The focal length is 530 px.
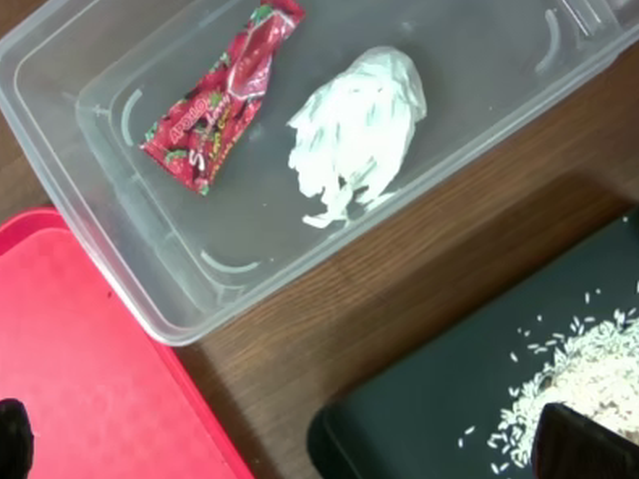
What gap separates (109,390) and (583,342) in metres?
0.315

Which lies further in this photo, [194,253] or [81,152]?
[194,253]

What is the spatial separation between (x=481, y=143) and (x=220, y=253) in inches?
7.09

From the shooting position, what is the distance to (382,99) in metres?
0.313

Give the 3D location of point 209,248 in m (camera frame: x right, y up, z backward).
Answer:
(-0.075, -0.006, -0.352)

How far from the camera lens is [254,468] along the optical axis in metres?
0.354

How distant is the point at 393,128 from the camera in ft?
1.040

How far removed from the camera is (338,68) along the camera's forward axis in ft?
1.146

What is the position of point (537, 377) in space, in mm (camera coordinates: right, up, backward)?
(137, -87, -342)

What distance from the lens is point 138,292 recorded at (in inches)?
10.20

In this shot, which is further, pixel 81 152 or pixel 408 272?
pixel 408 272

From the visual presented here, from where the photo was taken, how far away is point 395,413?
1.135ft

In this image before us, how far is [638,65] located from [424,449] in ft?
0.918

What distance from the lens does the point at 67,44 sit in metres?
0.281

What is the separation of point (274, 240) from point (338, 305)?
6.1 centimetres

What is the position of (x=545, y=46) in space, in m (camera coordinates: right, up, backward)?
(0.143, 0.123, -0.343)

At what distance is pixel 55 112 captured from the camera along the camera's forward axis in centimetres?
30.4

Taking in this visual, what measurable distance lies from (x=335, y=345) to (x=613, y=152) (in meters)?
0.216

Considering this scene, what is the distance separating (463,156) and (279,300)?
0.492 feet

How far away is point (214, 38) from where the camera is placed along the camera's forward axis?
0.351 metres
